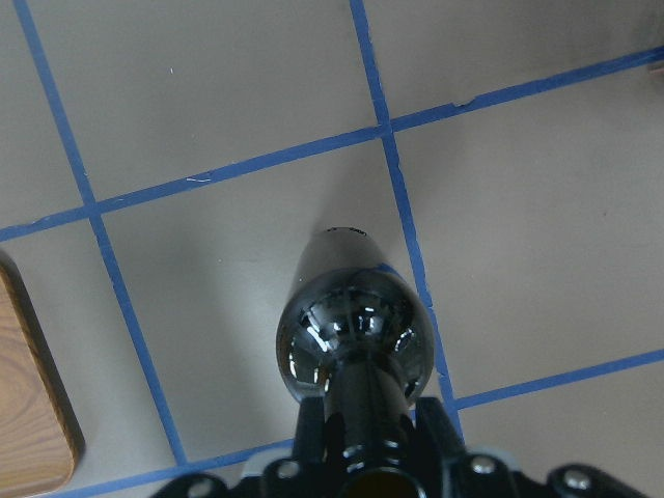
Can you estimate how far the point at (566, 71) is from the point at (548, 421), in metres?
0.289m
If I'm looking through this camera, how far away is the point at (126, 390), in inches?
16.4in
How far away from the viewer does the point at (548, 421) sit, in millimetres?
416mm
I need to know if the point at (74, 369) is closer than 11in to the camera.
No
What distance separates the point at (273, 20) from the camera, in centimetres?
35.9cm
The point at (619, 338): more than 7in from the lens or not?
Yes
